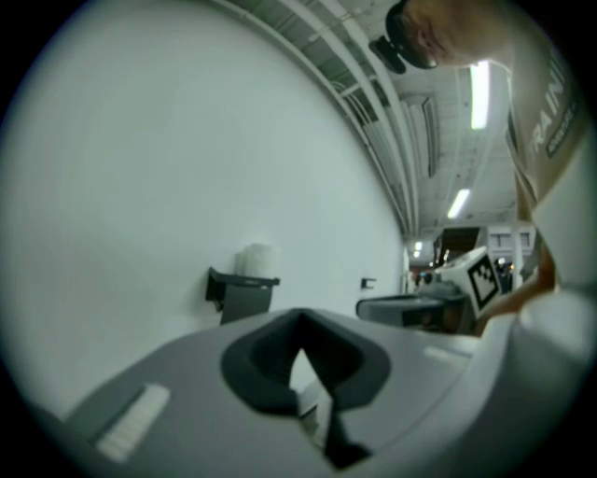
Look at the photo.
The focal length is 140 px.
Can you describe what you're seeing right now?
A fisheye view shows dark gripper jaws over a grey surface beside a plain pale wall, with a person leaning in at the right and lit ceiling lights above.

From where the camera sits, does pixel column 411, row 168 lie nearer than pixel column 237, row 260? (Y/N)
N

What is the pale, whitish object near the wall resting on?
A dark bracket-like holder

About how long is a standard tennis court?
A standard tennis court is about 23.8 metres long.

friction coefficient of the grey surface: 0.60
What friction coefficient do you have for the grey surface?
0.60

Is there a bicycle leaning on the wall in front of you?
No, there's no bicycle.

